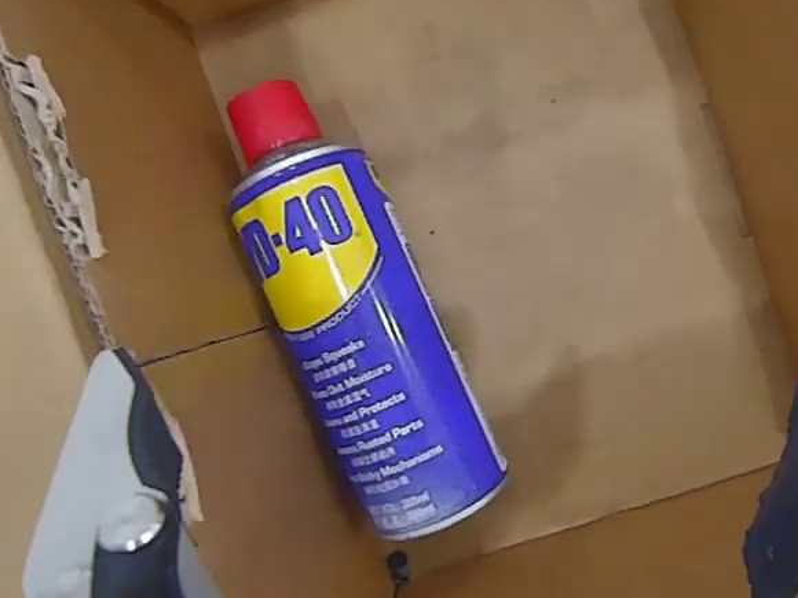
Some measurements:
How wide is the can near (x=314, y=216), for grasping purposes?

Something like 61 millimetres.

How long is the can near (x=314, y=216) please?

192 millimetres end to end.

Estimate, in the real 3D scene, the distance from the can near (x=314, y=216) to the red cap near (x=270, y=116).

Close to 49 millimetres.

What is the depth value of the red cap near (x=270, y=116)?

Estimated at 264 millimetres.

